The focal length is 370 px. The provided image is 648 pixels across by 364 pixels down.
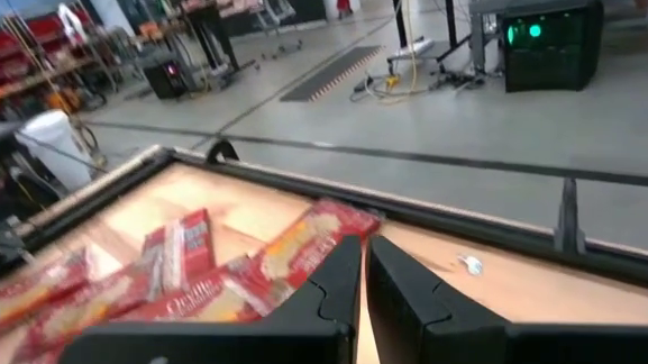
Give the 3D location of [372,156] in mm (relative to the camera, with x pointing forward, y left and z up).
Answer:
(2370, -314, 162)

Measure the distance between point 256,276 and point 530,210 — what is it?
1.50 meters

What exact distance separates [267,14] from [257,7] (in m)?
0.41

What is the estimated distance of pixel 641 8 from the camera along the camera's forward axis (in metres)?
2.64

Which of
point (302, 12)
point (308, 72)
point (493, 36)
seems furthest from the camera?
point (302, 12)

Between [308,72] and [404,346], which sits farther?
[308,72]

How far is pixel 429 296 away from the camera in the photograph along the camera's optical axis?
6.8cm

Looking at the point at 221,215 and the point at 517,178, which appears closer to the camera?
the point at 221,215

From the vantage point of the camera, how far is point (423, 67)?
3484mm

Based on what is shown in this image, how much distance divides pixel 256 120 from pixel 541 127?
2.47m

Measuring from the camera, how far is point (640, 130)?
177.3 centimetres

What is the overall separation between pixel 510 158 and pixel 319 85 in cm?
244.2

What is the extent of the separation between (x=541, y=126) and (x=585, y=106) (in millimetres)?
308

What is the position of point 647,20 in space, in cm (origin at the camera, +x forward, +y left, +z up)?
(262.5, -235.3, 117.3)

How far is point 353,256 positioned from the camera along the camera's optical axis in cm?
8.7

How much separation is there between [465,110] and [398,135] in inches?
19.79

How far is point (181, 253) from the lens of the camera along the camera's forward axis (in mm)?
502

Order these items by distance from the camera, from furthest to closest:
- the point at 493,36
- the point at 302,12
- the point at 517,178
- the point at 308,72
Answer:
the point at 302,12 → the point at 308,72 → the point at 493,36 → the point at 517,178

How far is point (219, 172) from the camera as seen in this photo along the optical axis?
0.71 m

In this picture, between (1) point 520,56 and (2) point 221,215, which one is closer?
(2) point 221,215

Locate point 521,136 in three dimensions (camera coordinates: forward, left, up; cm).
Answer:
(205.6, -112.5, 25.8)

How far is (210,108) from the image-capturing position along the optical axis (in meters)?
4.43

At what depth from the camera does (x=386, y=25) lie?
532.2 centimetres
